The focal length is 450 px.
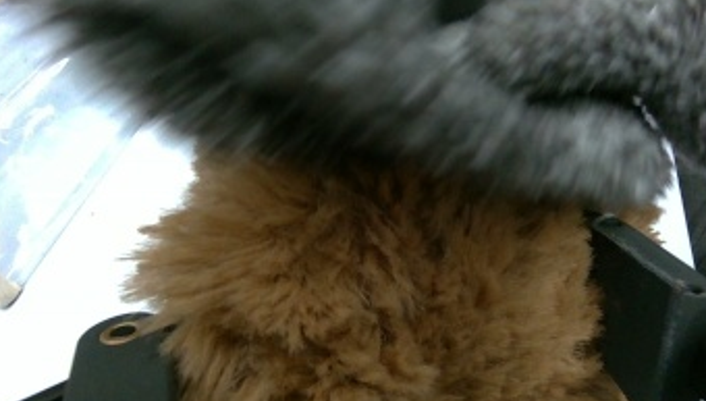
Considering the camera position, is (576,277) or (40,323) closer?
(576,277)

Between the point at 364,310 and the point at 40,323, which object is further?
the point at 40,323

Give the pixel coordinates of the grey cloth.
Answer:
(607, 52)

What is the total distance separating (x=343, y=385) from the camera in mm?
63

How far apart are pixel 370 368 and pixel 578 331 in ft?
0.128

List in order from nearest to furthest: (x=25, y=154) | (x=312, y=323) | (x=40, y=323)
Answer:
(x=312, y=323) < (x=40, y=323) < (x=25, y=154)

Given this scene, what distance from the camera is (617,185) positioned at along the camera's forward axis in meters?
0.079

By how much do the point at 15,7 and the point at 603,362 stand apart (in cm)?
48.3

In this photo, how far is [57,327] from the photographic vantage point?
0.691ft

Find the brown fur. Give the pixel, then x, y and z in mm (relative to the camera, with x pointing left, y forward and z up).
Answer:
[378,372], at (-4, 64, -25)

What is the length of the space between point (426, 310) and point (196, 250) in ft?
0.116

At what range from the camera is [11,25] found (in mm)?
371

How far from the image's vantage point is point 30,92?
0.317 metres

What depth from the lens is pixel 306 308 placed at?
0.064 metres

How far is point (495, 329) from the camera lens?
7.0 centimetres

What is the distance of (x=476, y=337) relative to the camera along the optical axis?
6.9 cm

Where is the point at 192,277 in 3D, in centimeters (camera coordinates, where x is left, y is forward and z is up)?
(2.3, 6.6, -1.1)

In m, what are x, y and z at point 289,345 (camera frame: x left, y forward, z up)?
(0.009, 0.063, -0.020)

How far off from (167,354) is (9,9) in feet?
1.460
